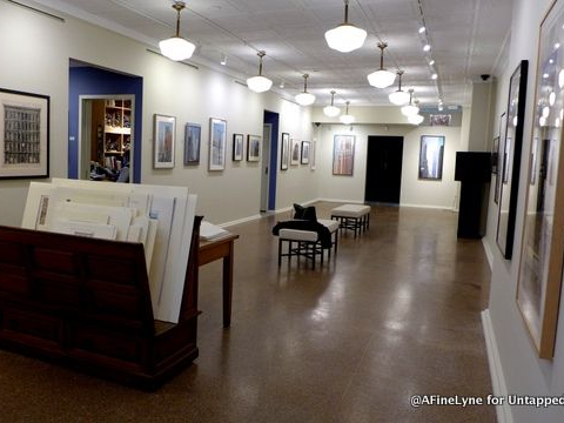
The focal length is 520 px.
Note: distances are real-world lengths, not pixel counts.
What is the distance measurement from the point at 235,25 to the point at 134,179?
2744 millimetres

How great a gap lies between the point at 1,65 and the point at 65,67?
941mm

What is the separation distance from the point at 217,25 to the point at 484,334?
489 cm

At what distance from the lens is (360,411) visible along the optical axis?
3177 millimetres

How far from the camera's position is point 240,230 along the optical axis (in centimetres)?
1016

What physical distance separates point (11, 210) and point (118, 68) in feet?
8.40

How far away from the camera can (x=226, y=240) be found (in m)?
4.38

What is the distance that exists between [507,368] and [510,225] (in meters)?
0.89

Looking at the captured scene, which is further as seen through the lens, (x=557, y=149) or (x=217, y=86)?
(x=217, y=86)

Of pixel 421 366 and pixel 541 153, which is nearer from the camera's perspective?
pixel 541 153

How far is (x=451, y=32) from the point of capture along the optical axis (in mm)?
7038

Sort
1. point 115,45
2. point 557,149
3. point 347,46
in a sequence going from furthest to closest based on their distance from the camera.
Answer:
point 115,45, point 347,46, point 557,149

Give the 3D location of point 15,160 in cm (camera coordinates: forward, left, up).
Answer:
(535, 283, 54)

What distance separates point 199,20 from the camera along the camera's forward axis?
260 inches

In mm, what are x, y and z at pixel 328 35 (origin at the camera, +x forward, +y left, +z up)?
(5249, -460, 1759)

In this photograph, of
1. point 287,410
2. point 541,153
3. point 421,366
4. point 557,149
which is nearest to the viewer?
point 557,149

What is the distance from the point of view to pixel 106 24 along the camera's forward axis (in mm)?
6583

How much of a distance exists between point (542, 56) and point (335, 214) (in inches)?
295

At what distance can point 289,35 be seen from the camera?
7343 millimetres

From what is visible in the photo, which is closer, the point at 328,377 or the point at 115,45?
the point at 328,377

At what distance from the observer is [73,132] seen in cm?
808

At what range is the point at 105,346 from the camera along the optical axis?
11.0 ft

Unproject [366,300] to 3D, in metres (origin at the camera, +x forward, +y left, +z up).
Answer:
(5.66, -0.90, -0.95)
